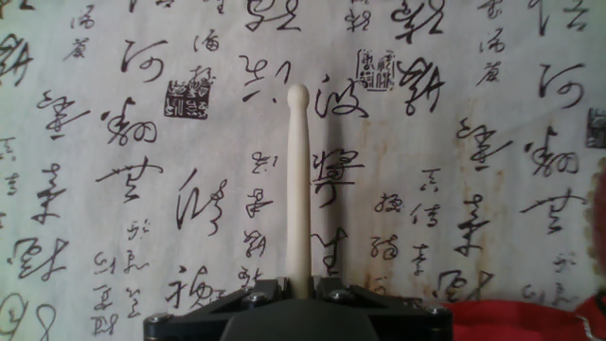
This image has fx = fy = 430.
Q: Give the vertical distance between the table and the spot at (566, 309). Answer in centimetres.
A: Its height is 0.0 cm.
